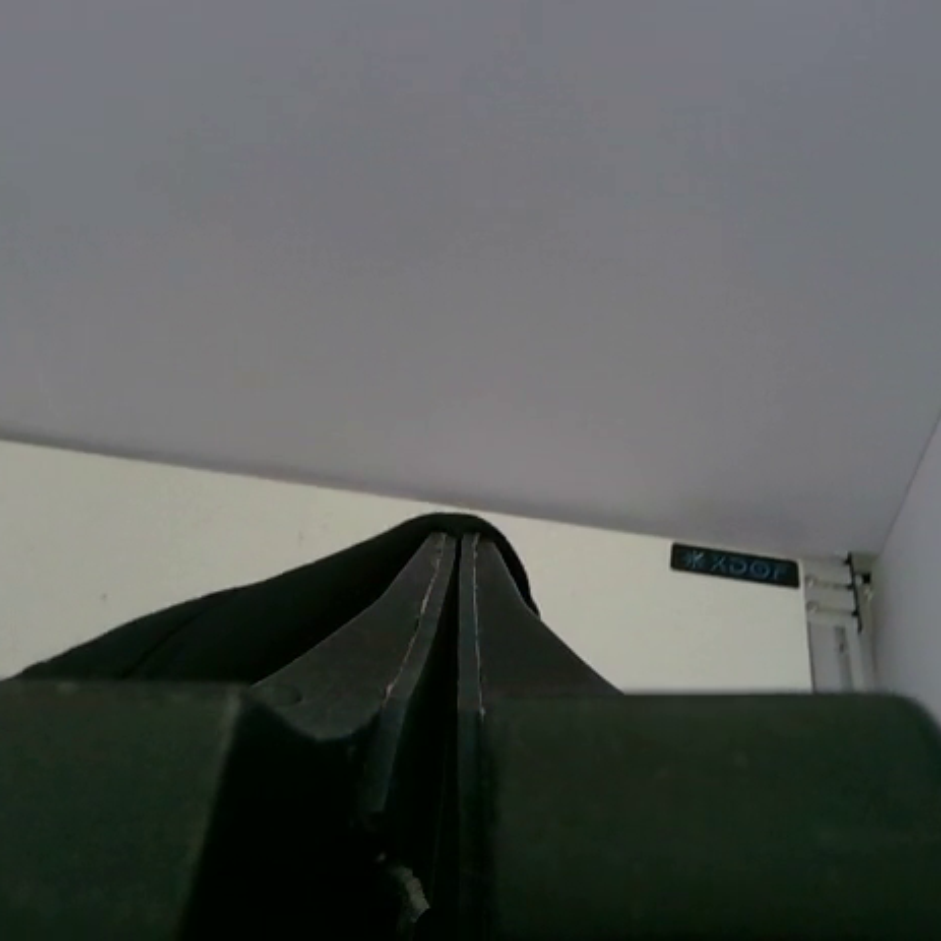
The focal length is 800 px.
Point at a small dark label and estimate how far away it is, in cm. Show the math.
Pixel: (722, 563)
Edges: (671, 556), (799, 575)
Size in the image = sqrt((799 - 671)^2 + (575 - 556)^2) = 129 px
Actual size ≈ 11.2 cm
Distance = focal length * actual size / size in the image = 800 * 11.2 / 129 = 69.5 cm
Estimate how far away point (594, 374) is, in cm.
65.5
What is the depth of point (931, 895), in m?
0.029
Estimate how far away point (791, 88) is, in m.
0.492
